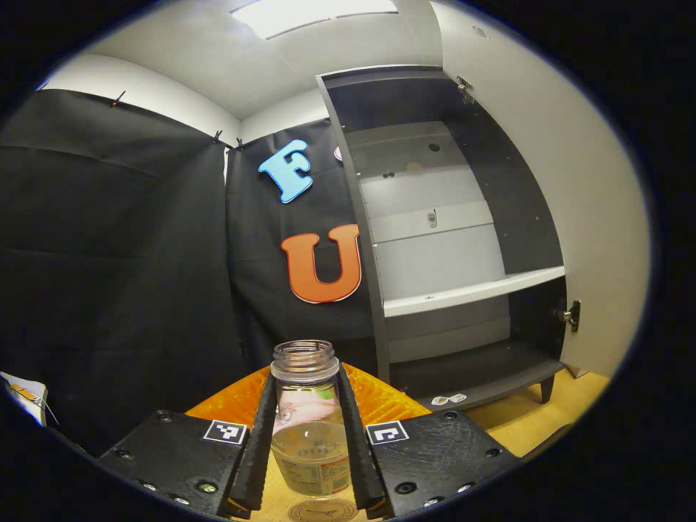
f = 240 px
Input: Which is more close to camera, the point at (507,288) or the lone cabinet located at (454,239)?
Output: point at (507,288)
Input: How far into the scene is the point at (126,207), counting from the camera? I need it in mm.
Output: 481
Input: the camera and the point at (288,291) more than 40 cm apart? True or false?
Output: True.
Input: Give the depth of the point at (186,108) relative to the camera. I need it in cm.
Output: 106.6
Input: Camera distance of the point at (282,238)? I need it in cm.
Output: 86.7
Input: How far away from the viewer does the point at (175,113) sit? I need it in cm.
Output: 97.3
